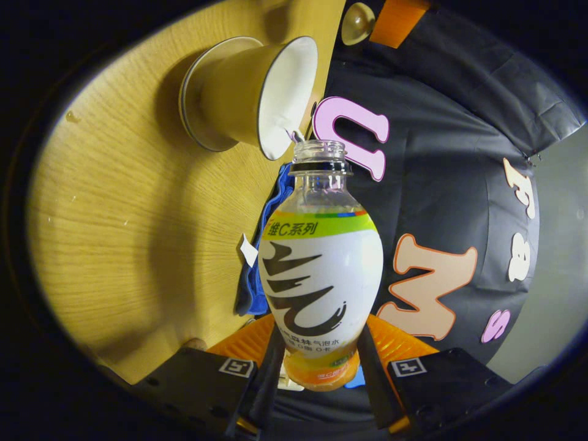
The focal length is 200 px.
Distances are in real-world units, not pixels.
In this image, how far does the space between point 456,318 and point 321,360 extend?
67.2cm

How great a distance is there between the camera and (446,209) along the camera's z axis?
1.652 feet

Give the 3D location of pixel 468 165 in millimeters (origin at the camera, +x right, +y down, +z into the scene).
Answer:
(689, -265, 527)

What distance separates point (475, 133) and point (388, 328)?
1020mm

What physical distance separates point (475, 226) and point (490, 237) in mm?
98

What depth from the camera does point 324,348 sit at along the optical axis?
0.253 ft

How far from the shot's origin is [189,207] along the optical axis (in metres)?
0.155

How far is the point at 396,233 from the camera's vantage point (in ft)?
1.700

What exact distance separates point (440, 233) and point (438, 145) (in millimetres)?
417

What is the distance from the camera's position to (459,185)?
0.516m

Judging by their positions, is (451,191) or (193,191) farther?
(451,191)

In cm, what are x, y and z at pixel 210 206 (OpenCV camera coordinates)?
(-8.6, -1.6, 18.9)

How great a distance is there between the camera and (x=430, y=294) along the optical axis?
439 mm

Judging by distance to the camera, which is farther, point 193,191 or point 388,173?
point 388,173

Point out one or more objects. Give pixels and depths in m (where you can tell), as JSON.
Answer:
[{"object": "teacup", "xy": [250, 92]}, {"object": "lid", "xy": [358, 21]}, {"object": "bottle", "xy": [320, 275], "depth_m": 0.066}]

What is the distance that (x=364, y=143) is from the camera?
62.4 centimetres

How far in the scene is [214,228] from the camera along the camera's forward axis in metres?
0.210

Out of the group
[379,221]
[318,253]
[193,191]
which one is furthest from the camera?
[379,221]
